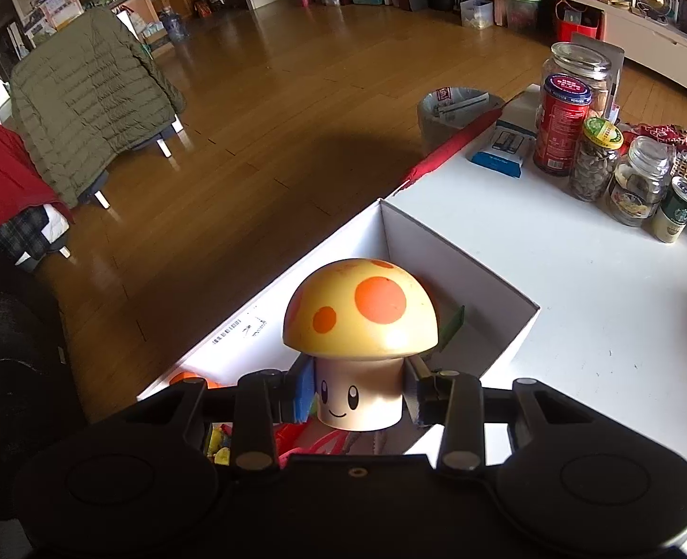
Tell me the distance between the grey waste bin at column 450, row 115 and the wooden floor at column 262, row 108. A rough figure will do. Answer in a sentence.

Measured point to point, the grey waste bin at column 450, row 115 and the wooden floor at column 262, row 108 are 1047 millimetres apart.

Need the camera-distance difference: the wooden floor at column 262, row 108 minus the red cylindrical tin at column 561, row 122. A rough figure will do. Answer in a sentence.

The extra depth of the wooden floor at column 262, row 108 over the red cylindrical tin at column 561, row 122 is 1031 millimetres.

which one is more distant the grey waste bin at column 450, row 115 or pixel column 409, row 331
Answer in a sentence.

Comparing how far the grey waste bin at column 450, row 115 and pixel column 409, row 331 are from the camera, the farther is the grey waste bin at column 450, row 115.

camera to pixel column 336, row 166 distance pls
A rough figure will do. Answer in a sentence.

Measured from the camera, pixel column 336, row 166 is 1073 millimetres away.

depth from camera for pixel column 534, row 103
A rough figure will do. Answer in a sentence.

The camera's distance to pixel column 534, row 103 comes out to 608 millimetres.

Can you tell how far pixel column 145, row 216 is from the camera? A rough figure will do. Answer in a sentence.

In camera coordinates, pixel column 145, row 216 has a depth of 1182 millimetres.

